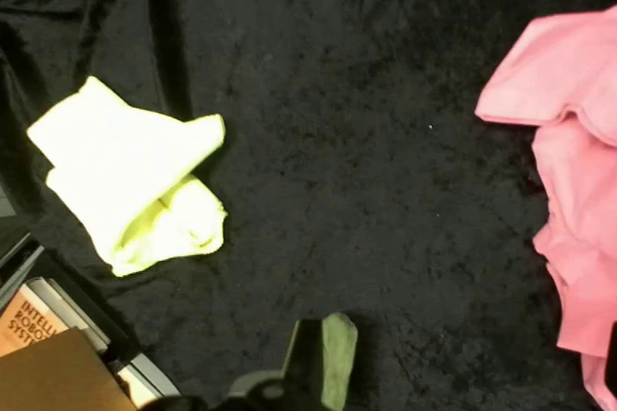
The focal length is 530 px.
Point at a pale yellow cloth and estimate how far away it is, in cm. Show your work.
Location: (122, 151)
Edge pixels: (52, 190), (217, 147)
Span in the image = sqrt((217 - 52)^2 + (190 - 147)^2) = 171 px
True span ≈ 14.6 cm
Depth = focal length * true span / span in the image = 530 * 14.6 / 171 = 45.3 cm
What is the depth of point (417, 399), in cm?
44.4
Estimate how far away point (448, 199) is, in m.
0.407
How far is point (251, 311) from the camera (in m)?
0.468
